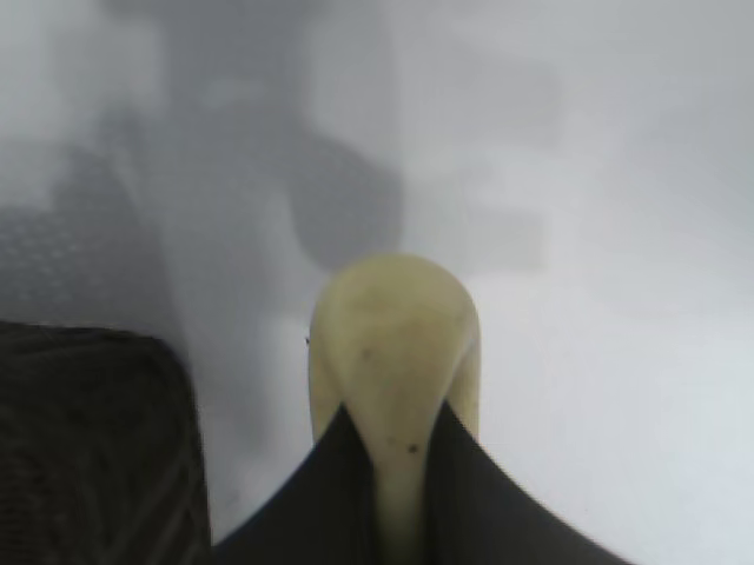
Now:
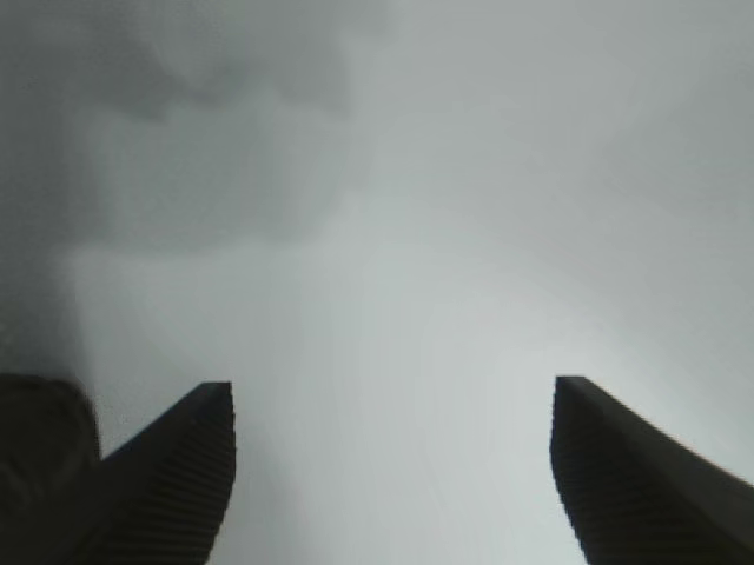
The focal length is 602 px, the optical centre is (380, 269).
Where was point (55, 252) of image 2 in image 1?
out of view
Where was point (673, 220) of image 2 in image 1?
[604, 136]
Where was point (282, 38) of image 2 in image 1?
[130, 46]
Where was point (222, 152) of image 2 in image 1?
[99, 177]
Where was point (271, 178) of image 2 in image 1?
[149, 192]
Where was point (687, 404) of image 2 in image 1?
[681, 365]
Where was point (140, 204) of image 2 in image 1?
[40, 245]
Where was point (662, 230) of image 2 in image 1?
[592, 151]
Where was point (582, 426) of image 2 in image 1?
on the gripper
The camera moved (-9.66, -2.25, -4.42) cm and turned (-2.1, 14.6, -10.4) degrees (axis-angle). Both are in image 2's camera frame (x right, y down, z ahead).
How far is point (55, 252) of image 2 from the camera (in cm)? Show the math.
In image 1: out of view, so can't triangulate
Depth ~ 25.8 cm
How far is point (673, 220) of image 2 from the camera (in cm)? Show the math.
In image 1: (604, 136)
Lens distortion: small
Without the rotation = (604, 136) rotated by (2.1, -14.6, 10.4) degrees = (464, 149)
Shift in x = 464 - 673 = -209 px
Pixels from centre = 464 - 380 = 84 px
Depth = (focal length * move right - pixels from centre * move ahead) / shift = (602 * (-9.66) - 84 * (-4.42)) / (-209) = (-5815.32 - (-371.28)) / (-209) = -5444.04 / (-209) = 26.0 cm
